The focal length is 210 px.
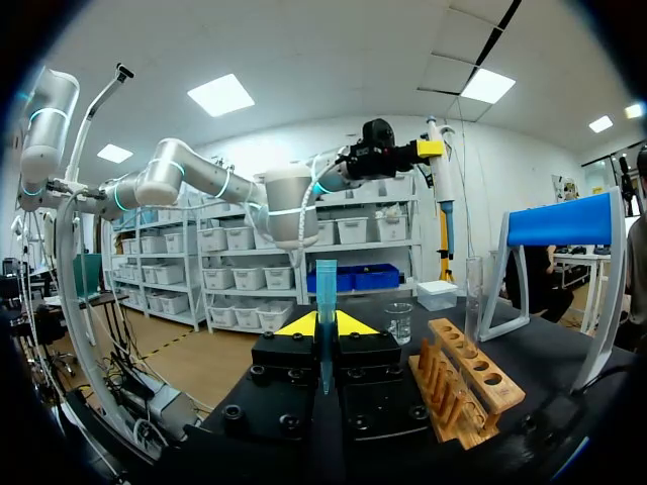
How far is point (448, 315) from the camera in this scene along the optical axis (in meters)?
0.507

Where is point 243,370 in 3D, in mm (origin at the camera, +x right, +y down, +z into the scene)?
(-679, 1069, 1367)

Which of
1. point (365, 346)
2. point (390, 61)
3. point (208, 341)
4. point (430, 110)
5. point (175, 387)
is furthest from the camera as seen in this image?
point (430, 110)

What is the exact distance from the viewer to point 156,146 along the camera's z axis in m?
2.330

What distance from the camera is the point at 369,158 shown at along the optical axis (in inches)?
13.95

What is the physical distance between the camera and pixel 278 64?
1.468 meters

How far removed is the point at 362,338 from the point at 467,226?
2.833 metres

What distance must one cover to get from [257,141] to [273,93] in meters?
0.843

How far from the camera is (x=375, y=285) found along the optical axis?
1.855 m

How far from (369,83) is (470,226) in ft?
6.931

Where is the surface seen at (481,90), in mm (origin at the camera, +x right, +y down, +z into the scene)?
(1815, -1730, 1557)

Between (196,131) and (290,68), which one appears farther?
(196,131)

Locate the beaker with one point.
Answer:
[399,321]

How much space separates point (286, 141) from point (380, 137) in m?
2.550

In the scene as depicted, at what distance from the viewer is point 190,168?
1.625 feet

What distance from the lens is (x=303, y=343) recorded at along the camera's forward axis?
0.084m

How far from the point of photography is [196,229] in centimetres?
239.9

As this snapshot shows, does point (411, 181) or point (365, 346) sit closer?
point (365, 346)
